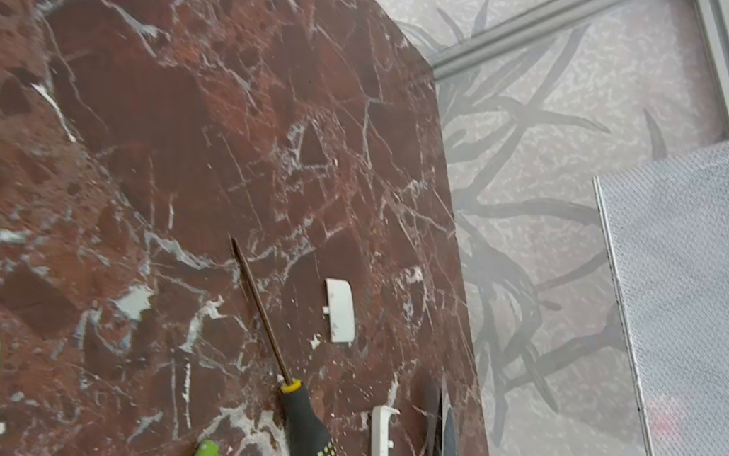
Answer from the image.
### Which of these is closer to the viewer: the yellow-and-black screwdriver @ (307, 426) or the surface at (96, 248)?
The surface at (96, 248).

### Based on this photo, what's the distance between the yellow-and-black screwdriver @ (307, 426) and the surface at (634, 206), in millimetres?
Approx. 489 mm.

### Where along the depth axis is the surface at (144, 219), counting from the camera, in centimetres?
Approx. 24.8 cm.

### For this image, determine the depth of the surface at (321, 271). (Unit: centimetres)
Approx. 39.1 cm.

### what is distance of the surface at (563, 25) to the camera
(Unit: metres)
Approx. 0.760 m.

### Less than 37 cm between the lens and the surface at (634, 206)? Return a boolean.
False

